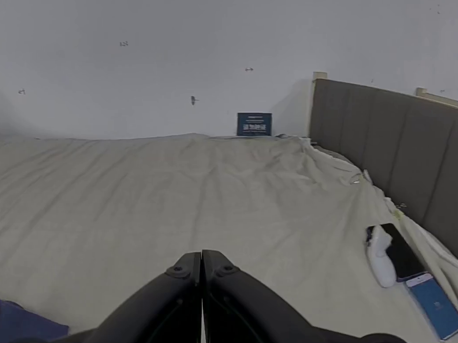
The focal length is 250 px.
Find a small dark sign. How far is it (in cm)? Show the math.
Pixel: (251, 122)
Endpoints: (237, 124), (271, 124)
Size in pixels = 271 - 237 = 34 px
Actual size: about 17.8 cm
Depth = focal length * actual size / size in pixels = 250 * 17.8 / 34 = 130.9 cm
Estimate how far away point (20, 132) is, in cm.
121.6
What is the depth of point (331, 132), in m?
0.92
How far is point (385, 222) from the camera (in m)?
0.48
